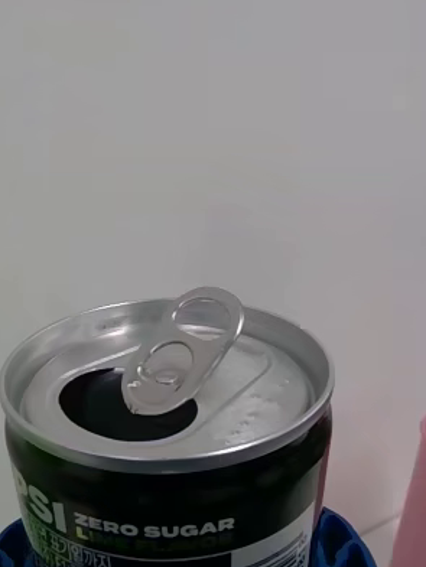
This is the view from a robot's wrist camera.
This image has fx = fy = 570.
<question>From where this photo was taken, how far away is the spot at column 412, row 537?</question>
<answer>0.489 metres.</answer>
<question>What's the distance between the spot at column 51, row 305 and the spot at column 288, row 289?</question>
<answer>0.212 metres.</answer>
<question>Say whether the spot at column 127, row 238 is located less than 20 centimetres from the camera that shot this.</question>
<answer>Nope.</answer>
